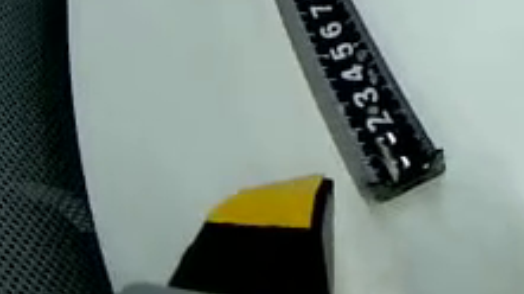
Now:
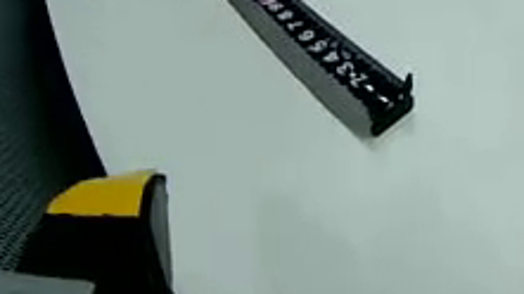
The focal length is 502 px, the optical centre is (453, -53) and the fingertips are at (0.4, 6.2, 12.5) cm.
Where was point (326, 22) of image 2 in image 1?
[357, 15]
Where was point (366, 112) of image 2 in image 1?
[373, 175]
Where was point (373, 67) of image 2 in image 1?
[401, 108]
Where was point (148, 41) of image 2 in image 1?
out of view
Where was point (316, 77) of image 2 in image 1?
[328, 98]
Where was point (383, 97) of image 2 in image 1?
[404, 157]
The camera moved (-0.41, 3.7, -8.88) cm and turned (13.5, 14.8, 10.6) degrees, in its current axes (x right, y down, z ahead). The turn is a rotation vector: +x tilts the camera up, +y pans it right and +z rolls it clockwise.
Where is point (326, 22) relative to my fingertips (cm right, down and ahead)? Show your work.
Match in image 1: (357, 15)
Lens distortion: small
With the camera's turn undone = (357, 15) rotated by (-13.5, -14.8, -10.6) degrees = (229, 187)
Shift in y = 187 - 22 = 165 px
Pixels from centre = 187 - (-53) = 240 px
Depth = (focal length · move down - pixels from centre · move ahead) / shift = (502 · 3.7 - 240 · (-8.88)) / 165 = (1857.4 - (-2131.2)) / 165 = 3988.6 / 165 = 24.2 cm
Right of the camera ≈ -6.3 cm
Down from the camera ≈ 3.7 cm
From the fingertips = (right, down, depth) - fingertips = (-6.3, 3.7, 24.2) - (0.4, 6.2, 12.5) = (-6.7, -2.5, 11.7) cm
Between the fingers? no
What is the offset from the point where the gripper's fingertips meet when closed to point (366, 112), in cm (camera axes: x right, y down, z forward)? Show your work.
Match in image 1: (373, 175)
Lens distortion: large, but it has little effect on this depth
With the camera's turn undone = (373, 175) rotated by (-13.5, -14.8, -10.6) degrees = (274, 392)
Shift in y = 392 - 112 = 280 px
Pixels from centre = 392 - (-53) = 445 px
Depth = (focal length · move down - pixels from centre · move ahead) / shift = (502 · 3.7 - 445 · (-8.88)) / 280 = (1857.4 - (-3951.6)) / 280 = 5809 / 280 = 20.7 cm
Right of the camera ≈ -3.8 cm
Down from the camera ≈ 7.2 cm
From the fingertips = (right, down, depth) - fingertips = (-3.8, 7.2, 20.7) - (0.4, 6.2, 12.5) = (-4.2, 1.0, 8.2) cm
Between the fingers? no
